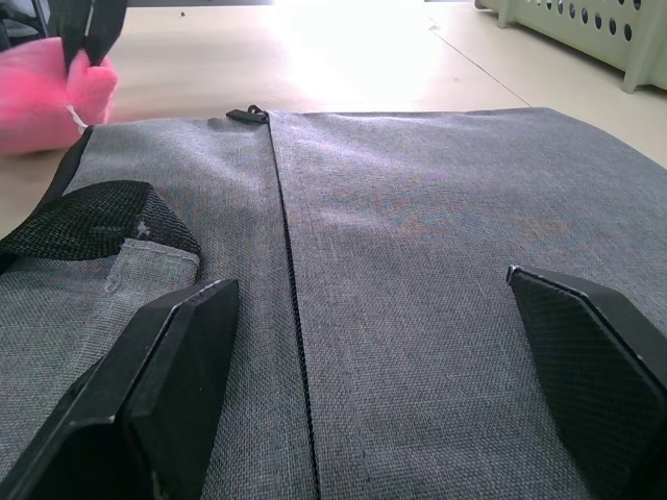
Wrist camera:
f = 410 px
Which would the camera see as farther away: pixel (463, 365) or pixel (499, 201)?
Of pixel (463, 365) and pixel (499, 201), the more remote from the camera is pixel (499, 201).

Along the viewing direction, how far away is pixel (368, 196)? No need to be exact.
The camera is separated from pixel (368, 196) by 15 centimeters.

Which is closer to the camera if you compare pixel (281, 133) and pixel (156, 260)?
Of pixel (281, 133) and pixel (156, 260), the camera is closer to pixel (156, 260).

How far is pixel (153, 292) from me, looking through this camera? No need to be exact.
Looking through the camera, pixel (153, 292) is about 10 centimeters away.

